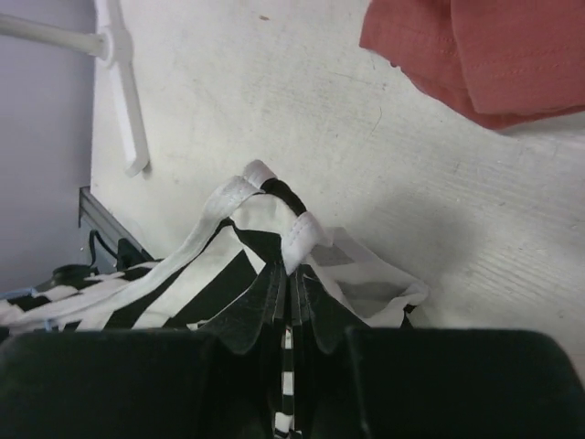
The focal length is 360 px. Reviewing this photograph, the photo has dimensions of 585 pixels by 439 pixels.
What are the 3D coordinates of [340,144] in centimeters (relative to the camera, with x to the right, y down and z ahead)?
(4.1, -6.0, 29.4)

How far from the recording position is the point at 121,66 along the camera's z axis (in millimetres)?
500

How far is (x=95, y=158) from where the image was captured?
0.645 m

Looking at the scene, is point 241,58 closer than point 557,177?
No

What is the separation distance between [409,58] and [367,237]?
0.133 metres

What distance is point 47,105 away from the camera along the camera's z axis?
0.602 meters

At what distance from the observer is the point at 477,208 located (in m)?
0.229

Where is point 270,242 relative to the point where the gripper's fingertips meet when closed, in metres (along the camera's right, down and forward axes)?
(-0.006, -0.008, 0.012)

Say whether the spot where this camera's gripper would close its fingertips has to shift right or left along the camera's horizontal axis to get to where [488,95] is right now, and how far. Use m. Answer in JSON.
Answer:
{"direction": "right", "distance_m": 0.095}

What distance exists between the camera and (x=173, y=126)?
0.458 meters

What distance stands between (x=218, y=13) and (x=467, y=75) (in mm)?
298

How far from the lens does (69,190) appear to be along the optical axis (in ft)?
2.307

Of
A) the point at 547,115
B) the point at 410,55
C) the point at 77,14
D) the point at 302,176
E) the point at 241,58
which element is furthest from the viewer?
the point at 77,14

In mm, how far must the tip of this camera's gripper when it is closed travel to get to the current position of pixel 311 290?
45

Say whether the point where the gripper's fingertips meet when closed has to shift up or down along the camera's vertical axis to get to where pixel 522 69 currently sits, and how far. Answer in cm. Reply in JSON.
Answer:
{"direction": "up", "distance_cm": 8.2}

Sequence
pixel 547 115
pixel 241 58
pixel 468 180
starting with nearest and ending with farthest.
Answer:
pixel 547 115, pixel 468 180, pixel 241 58

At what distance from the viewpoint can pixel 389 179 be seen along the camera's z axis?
26.8cm

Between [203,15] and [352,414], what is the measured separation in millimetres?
441

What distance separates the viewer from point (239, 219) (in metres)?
0.166

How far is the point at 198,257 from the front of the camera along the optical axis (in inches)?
8.18

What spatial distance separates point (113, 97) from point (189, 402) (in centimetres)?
63.1

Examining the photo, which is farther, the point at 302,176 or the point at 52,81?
the point at 52,81

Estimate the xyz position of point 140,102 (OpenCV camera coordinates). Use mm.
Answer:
(-214, -164, 509)

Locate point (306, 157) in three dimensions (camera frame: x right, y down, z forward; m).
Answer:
(0.014, -0.053, 0.318)

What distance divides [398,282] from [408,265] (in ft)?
0.069

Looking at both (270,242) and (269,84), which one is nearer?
(270,242)

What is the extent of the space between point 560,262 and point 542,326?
0.040m
